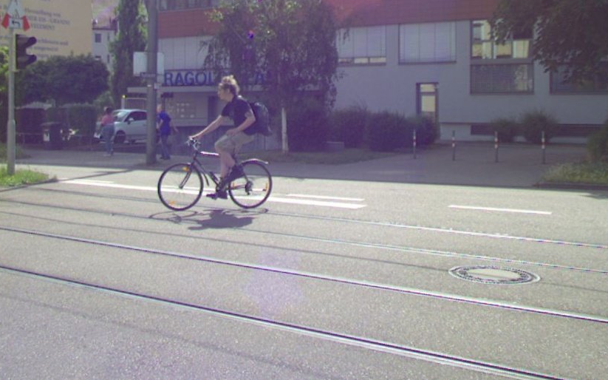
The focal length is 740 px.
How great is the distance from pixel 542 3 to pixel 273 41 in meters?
7.98

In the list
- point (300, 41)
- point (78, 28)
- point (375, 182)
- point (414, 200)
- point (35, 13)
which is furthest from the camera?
point (78, 28)

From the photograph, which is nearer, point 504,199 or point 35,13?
point 504,199

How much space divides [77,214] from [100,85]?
19624 millimetres

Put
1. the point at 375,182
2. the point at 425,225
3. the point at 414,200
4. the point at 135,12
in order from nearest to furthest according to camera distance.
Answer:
the point at 425,225
the point at 414,200
the point at 375,182
the point at 135,12

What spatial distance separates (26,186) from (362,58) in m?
26.9

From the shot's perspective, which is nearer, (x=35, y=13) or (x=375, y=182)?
(x=375, y=182)

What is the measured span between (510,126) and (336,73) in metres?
14.1

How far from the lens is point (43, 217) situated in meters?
9.79

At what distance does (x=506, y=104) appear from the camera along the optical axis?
36.1 metres

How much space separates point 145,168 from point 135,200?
9.38 metres

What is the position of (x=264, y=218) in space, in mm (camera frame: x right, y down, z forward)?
(-565, 374, 10294)

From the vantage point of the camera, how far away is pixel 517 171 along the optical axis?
2071 cm

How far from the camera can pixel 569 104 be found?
3492 centimetres

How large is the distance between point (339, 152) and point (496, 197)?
13544 millimetres

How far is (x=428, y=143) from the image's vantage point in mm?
32226

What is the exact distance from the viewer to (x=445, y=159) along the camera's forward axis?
25.6 m

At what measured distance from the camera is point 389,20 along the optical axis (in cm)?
3790

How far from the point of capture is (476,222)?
1017 centimetres

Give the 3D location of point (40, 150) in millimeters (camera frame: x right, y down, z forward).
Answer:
(-10444, -1475, 28391)

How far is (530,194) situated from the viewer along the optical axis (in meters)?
14.9

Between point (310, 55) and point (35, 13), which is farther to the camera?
point (35, 13)

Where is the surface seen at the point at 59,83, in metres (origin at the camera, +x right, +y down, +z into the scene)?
(-9.63, -4.03, 27.99)
